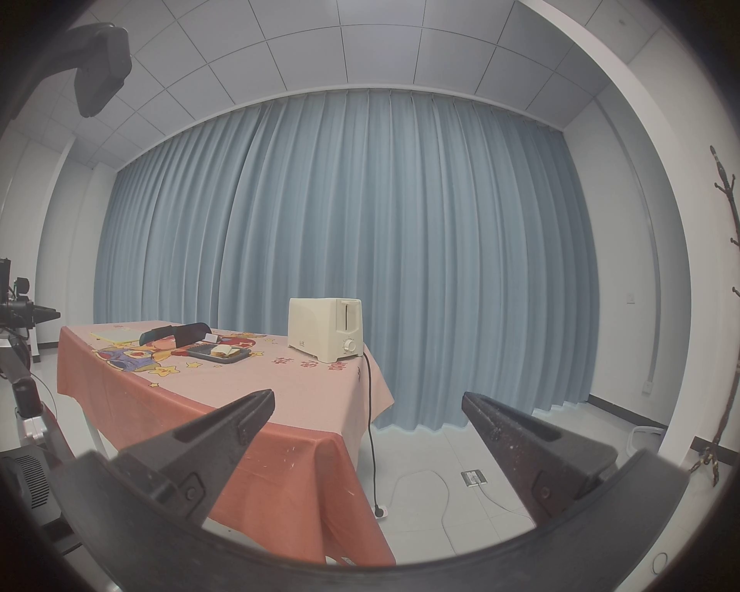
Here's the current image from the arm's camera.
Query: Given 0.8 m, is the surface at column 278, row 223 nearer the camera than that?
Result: no
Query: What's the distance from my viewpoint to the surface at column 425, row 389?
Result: 1.28 m
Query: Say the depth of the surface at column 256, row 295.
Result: 1.33 m
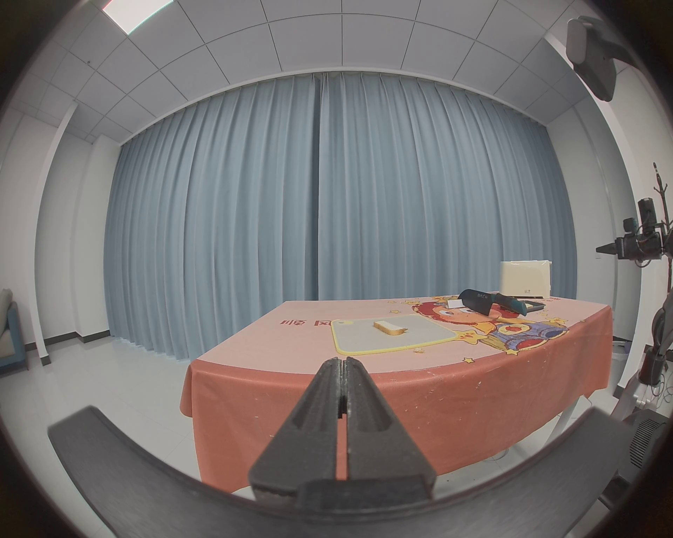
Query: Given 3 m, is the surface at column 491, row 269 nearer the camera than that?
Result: yes
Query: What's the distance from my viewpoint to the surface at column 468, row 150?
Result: 1.25 m
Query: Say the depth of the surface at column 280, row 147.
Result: 1.29 m
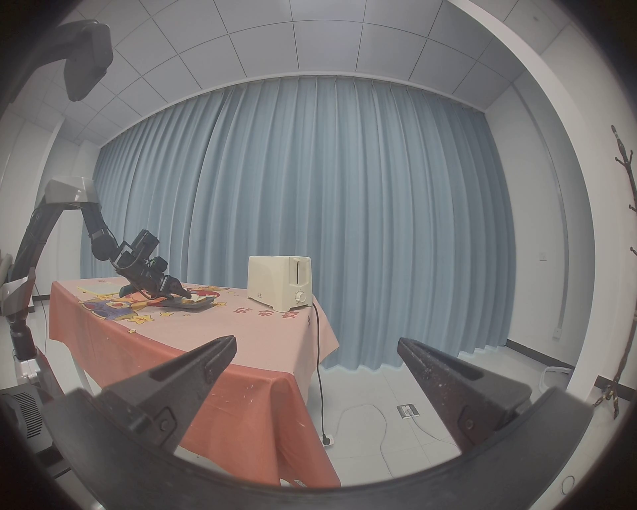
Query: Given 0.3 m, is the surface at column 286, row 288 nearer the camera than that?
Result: no
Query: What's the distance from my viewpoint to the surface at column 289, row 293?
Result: 0.48 m
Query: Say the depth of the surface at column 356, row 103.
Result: 1.30 m
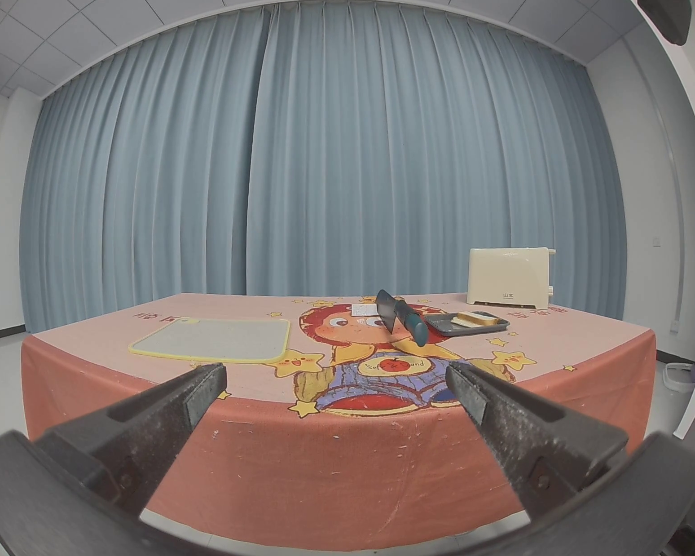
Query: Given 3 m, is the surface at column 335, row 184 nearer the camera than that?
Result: yes
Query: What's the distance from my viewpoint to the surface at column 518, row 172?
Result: 1.28 m
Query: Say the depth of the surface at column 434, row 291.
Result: 1.33 m
